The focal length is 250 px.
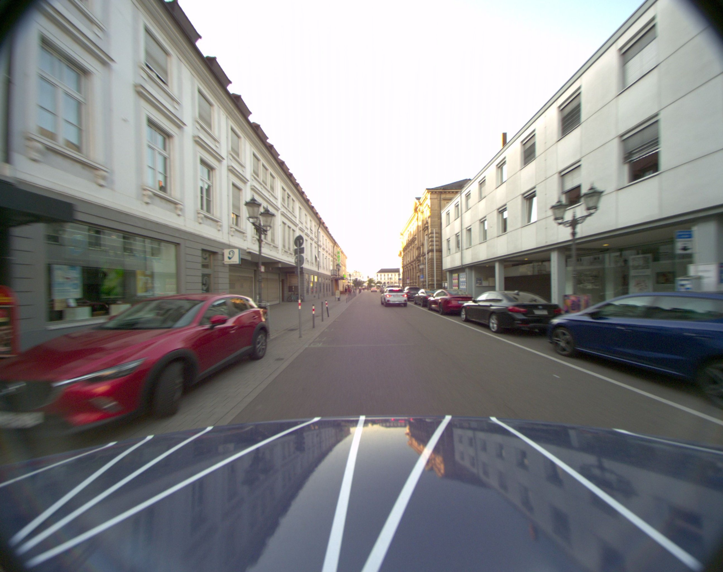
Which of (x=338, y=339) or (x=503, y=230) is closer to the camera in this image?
(x=338, y=339)

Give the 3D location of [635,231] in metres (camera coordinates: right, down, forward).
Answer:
(10.45, -2.17, 9.74)

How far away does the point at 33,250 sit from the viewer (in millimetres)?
5412

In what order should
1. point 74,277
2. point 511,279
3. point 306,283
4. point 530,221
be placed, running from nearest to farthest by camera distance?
1. point 74,277
2. point 530,221
3. point 511,279
4. point 306,283

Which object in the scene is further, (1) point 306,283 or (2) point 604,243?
(1) point 306,283

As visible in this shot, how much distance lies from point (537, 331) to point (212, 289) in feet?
42.5

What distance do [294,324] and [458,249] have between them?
22951 millimetres

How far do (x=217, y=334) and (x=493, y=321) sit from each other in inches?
314

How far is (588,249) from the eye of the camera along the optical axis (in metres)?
13.9

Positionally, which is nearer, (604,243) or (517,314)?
(517,314)

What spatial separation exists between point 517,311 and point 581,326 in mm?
2558

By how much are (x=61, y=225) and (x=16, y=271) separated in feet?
6.08

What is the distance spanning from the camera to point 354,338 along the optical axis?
27.7ft

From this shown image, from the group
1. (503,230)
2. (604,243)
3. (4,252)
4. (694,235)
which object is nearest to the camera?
(4,252)

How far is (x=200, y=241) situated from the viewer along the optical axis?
10.7 meters

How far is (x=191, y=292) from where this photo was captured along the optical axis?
33.4ft

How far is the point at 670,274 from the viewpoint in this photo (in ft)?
42.5

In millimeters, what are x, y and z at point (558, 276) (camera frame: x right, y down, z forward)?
(10847, -681, 14109)

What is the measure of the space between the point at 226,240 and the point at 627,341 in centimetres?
1441

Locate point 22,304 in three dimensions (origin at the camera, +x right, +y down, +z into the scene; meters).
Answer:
(-6.99, 0.31, 5.21)

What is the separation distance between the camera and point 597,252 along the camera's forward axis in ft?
46.3

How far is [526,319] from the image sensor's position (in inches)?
295

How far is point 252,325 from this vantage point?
5.57m
